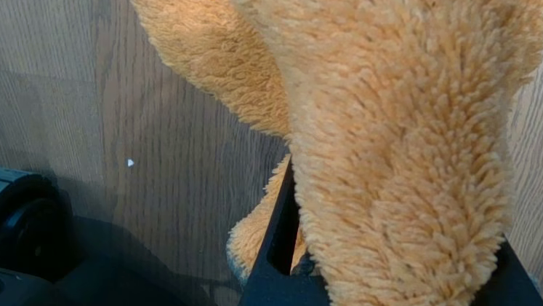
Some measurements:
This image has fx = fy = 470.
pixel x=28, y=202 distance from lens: 48.9 cm
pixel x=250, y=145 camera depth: 48.4 cm
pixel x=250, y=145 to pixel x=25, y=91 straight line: 23.3 cm
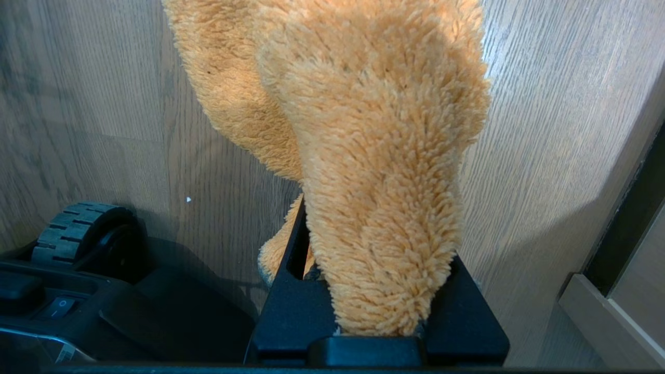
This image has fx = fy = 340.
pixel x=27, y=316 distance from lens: 29.3 cm
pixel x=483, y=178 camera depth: 46.0 cm
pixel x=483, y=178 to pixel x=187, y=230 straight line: 44.4 cm
